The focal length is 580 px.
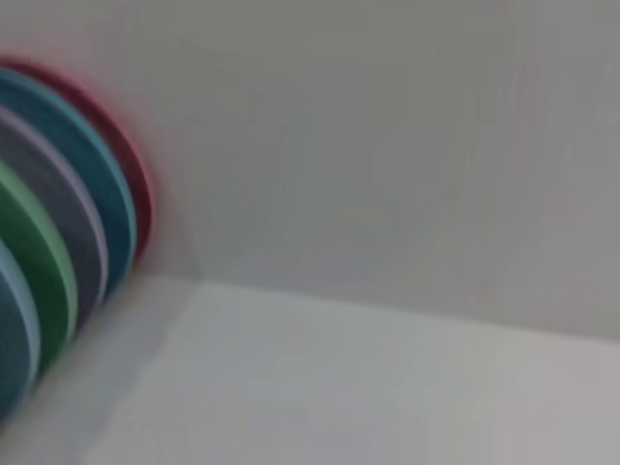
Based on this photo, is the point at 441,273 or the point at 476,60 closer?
the point at 476,60

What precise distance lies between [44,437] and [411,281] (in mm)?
259

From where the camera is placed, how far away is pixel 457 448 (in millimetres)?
339

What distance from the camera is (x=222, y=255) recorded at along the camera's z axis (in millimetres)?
452

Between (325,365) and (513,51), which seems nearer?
(513,51)

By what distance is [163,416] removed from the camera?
371 millimetres

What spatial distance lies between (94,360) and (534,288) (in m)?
0.309

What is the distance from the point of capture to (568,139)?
1.101 ft

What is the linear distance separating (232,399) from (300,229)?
12.5 centimetres

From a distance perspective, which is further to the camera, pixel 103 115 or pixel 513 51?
pixel 103 115

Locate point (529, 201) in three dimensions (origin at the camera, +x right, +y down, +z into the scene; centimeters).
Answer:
(13.3, -2.1, 36.8)

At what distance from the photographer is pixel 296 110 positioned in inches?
14.66

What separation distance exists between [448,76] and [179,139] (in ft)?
0.603

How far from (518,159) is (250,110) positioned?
170 millimetres

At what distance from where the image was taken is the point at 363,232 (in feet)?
1.345

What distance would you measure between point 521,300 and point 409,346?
8.4 centimetres

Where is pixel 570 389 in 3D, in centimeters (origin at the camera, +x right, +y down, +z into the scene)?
(16.2, 10.0, 37.9)

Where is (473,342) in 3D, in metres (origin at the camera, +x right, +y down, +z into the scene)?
(0.110, 0.076, 0.412)

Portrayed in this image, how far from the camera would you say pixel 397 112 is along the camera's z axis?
357 millimetres

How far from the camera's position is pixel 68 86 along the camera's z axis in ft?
1.286

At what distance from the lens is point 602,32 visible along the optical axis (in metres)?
0.299
